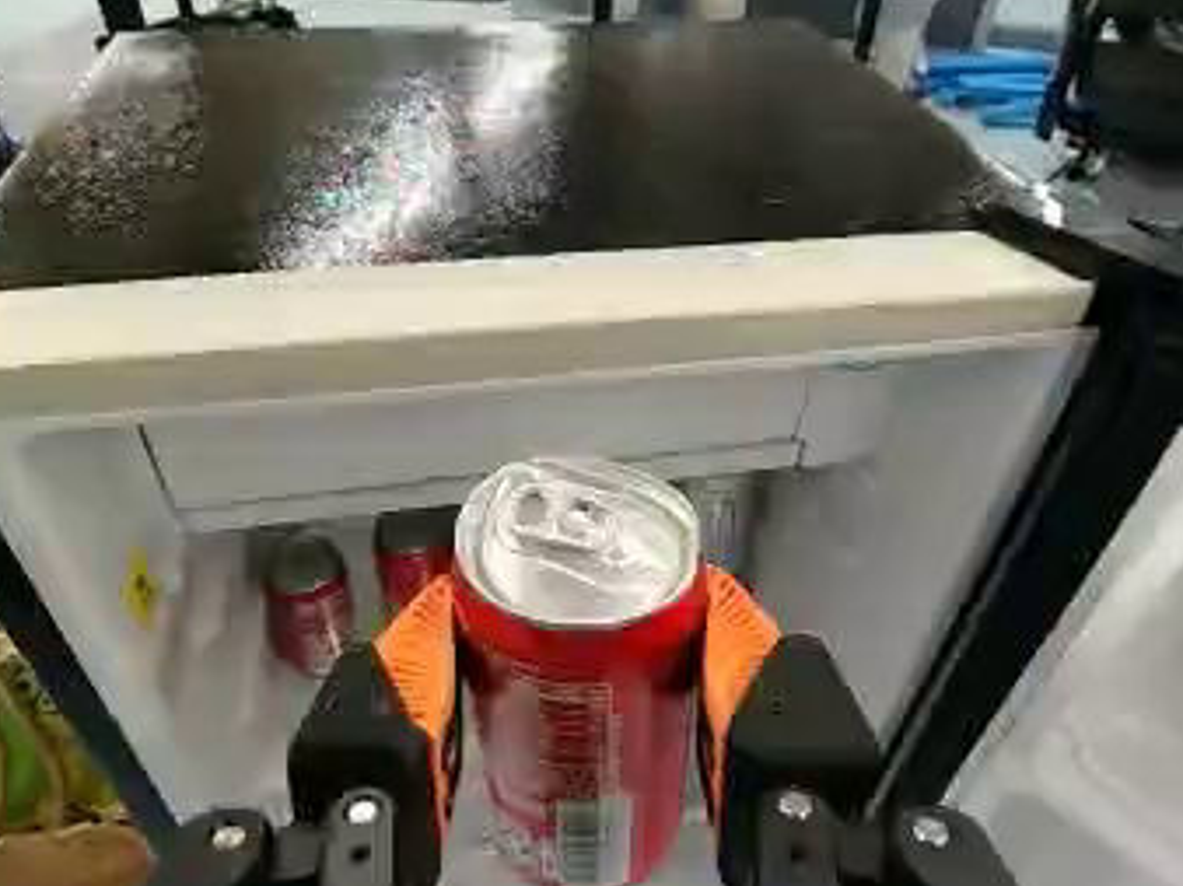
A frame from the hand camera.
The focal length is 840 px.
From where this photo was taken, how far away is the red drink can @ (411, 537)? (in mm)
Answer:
615 millimetres
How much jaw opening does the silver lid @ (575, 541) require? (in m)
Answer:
0.051 metres
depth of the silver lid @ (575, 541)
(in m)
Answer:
0.179 metres
